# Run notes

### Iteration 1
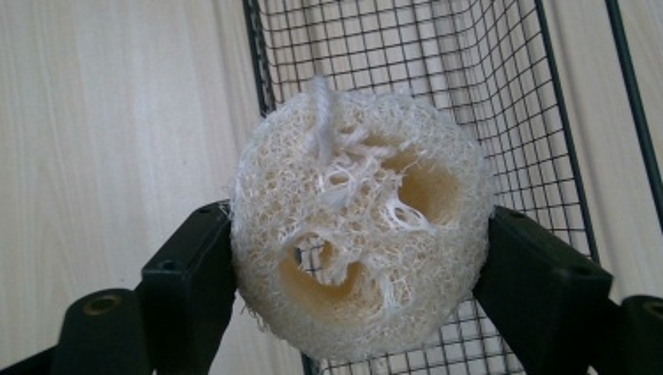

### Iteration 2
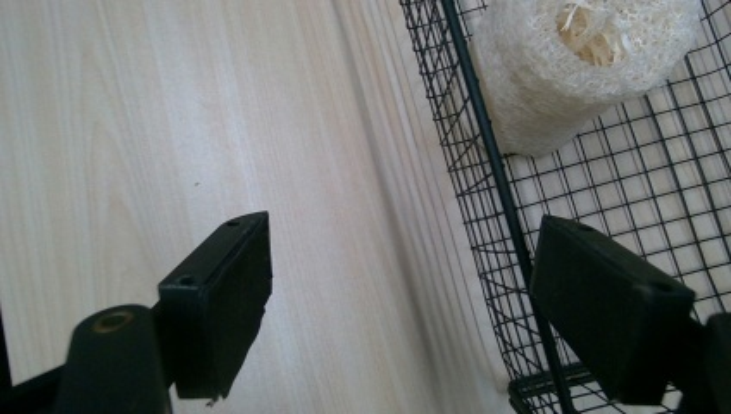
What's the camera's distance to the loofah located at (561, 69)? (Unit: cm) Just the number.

11.3

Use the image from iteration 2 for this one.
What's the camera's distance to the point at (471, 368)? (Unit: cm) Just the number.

18.3

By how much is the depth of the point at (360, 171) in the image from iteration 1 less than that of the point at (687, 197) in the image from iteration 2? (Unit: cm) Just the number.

11.2

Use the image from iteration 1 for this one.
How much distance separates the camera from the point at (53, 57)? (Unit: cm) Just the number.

26.9

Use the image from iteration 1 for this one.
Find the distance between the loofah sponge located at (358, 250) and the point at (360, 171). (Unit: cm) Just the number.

1.5

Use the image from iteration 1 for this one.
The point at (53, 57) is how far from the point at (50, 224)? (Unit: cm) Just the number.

12.1

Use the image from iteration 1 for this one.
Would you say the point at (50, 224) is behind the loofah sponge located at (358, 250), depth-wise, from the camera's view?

Yes.

